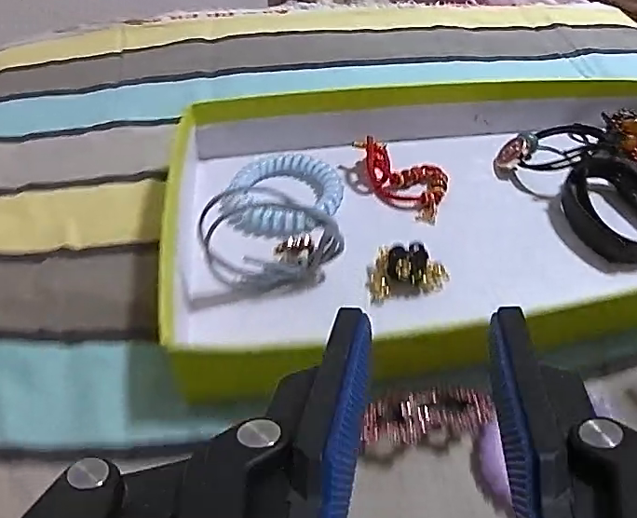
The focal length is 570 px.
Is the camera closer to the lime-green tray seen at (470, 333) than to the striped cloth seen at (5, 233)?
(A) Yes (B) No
A

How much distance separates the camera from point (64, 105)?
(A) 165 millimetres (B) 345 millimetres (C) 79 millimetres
B

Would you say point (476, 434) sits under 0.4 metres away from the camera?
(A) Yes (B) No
A

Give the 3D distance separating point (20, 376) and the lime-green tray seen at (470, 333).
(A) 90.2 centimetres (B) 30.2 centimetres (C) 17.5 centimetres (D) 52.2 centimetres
C

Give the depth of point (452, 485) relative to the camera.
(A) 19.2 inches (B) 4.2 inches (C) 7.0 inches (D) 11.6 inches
C

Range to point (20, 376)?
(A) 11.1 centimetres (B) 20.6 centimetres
B

